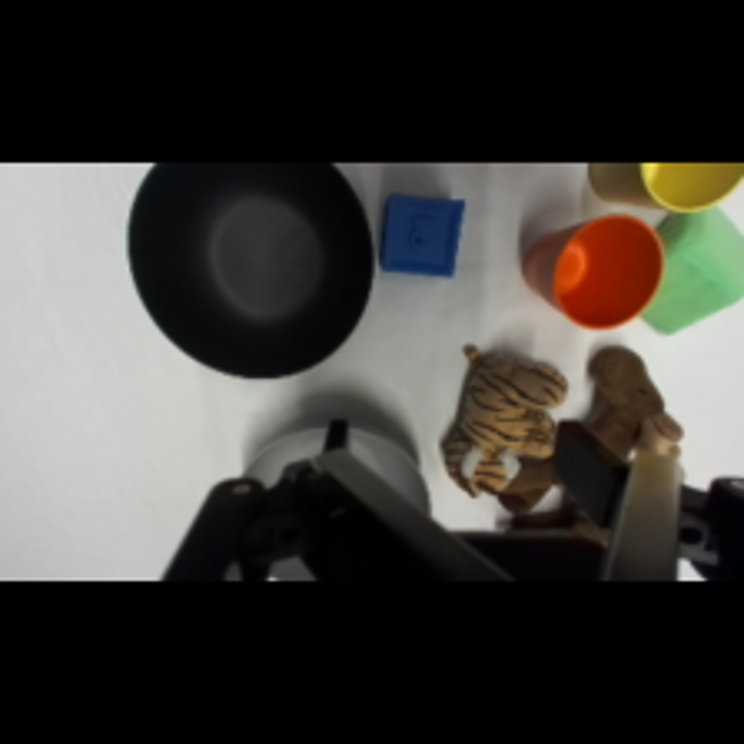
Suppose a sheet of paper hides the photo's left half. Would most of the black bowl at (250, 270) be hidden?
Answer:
Yes.
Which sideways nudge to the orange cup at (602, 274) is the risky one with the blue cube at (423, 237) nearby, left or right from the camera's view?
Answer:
Left.
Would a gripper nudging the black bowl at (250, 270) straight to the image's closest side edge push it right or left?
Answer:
Left.
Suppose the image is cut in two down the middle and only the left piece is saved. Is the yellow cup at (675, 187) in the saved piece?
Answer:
No.
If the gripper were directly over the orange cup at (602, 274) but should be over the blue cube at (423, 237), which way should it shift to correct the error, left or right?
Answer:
Left.
